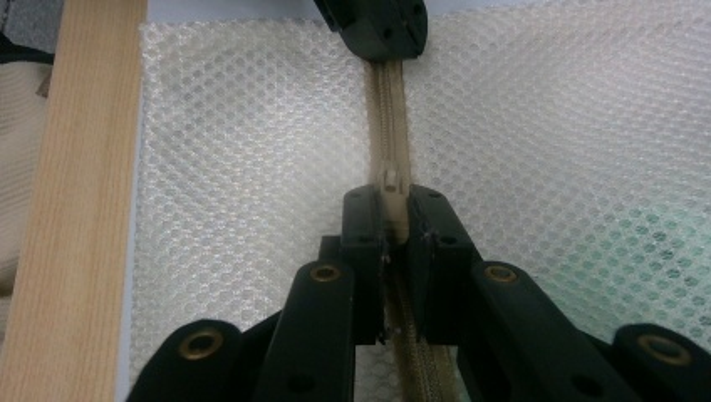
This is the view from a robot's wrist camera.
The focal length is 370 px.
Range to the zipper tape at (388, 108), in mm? approximately 122 mm
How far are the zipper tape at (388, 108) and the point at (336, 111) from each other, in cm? approximately 1.8 cm
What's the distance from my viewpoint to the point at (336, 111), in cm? approximately 12.4 cm
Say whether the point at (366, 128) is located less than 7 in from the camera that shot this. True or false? true
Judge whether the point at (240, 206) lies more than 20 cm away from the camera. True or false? false
